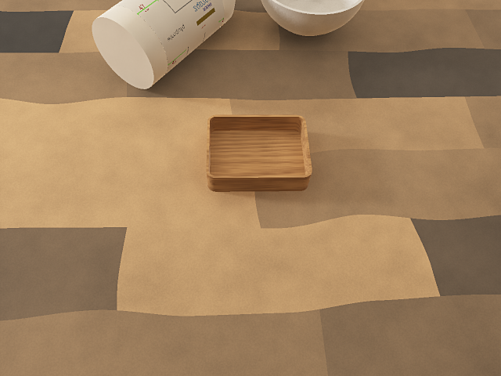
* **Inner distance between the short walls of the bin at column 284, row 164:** 6 cm
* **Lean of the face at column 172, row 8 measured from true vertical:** 55 degrees
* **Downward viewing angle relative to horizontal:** 58 degrees
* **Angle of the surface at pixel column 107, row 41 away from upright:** 0 degrees
